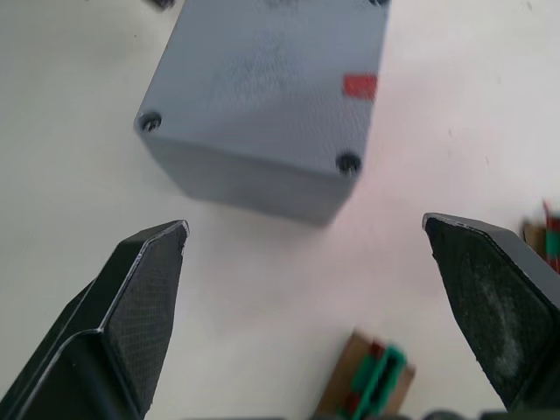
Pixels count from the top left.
Distance of the lid near column 262, row 79 from the lens? It may not be in the frame, in which case answer "null".
Roughly 11.0 cm

How far are the surface at column 117, row 352 and the surface at column 286, row 155 from each other?
Roughly 6.6 cm

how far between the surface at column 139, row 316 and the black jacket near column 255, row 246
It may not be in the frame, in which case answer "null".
null

depth of the surface at column 330, row 73
Roughly 11.1 cm

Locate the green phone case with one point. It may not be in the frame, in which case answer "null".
null

